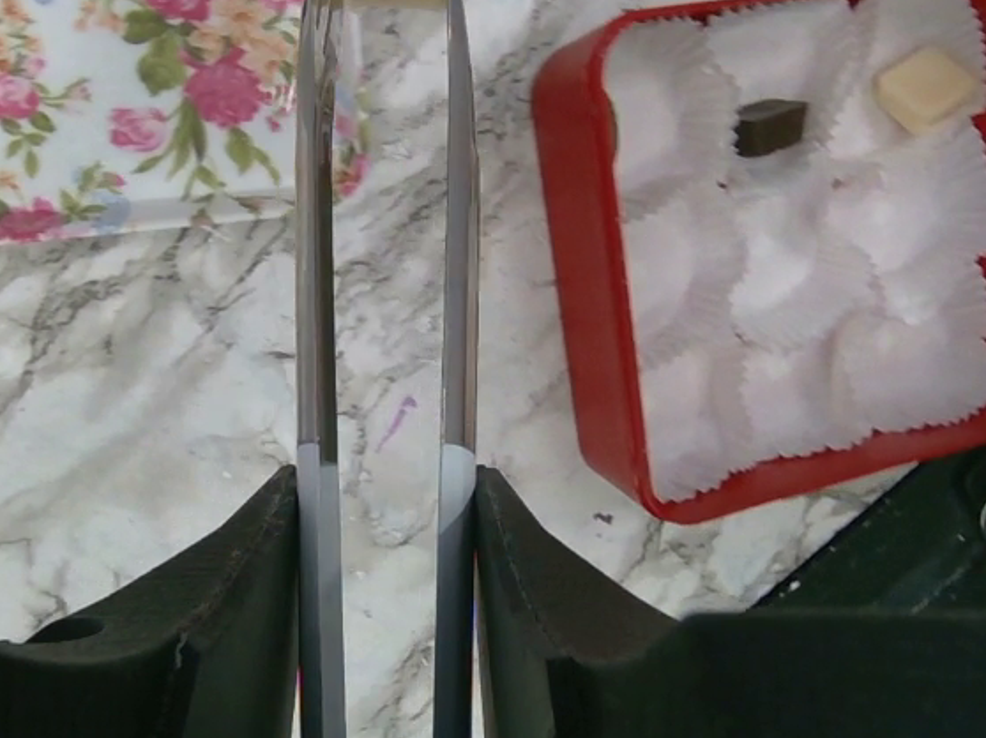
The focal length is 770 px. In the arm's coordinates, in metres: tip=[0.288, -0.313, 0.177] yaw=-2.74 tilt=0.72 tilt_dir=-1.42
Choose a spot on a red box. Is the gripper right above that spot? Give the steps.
Red box: at (568, 101)
Going straight down, the gripper lands at: (316, 363)
Error right in the picture: about 0.084 m
Error up in the picture: about 0.096 m
Picture right, in the arm's axes = (cos(yaw), sin(yaw)) = (cos(-2.74), sin(-2.74)) = (-0.920, -0.391)
Picture up, in the arm's axes = (-sin(yaw), cos(yaw)) = (0.391, -0.920)
Move = error right * picture right + error up * picture up = 0.084 * (-0.920, -0.391) + 0.096 * (0.391, -0.920) = (-0.040, -0.121) m
Goal = tip + move = (0.288, -0.313) + (-0.040, -0.121) = (0.248, -0.434) m
Distance to move = sqrt((-0.040)^2 + (-0.121)^2) = 0.127 m
Lined up (within 0.02 m)? 0.127 >= 0.02, so no
